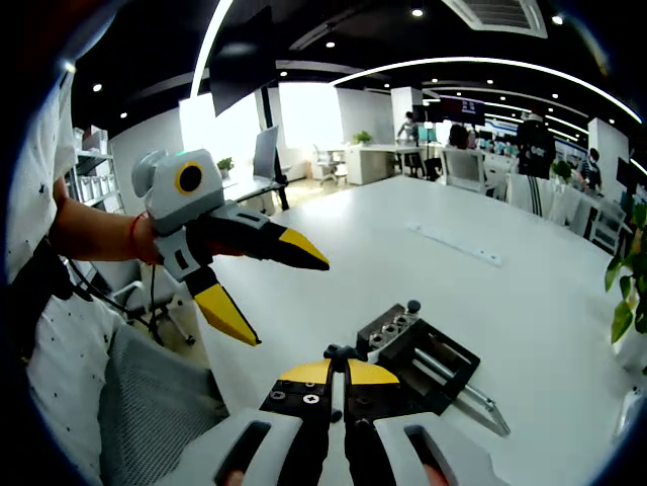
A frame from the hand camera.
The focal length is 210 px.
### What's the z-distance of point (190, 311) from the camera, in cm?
Maybe 138.1cm.

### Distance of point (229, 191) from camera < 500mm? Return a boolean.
False

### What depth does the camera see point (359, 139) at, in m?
Close to 3.870m.

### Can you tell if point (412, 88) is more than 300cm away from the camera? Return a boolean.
True

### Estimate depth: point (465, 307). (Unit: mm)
321mm, roughly.

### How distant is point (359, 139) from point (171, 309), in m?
Best guess: 4.224m.

